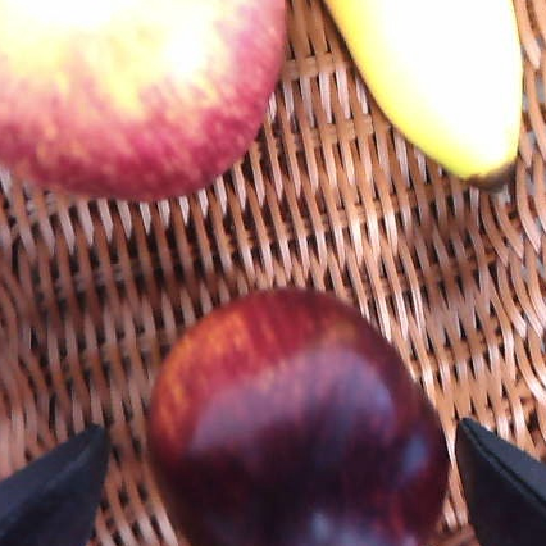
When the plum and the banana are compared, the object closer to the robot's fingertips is the plum.
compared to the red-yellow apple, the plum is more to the right in this shot.
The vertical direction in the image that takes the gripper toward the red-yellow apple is up.
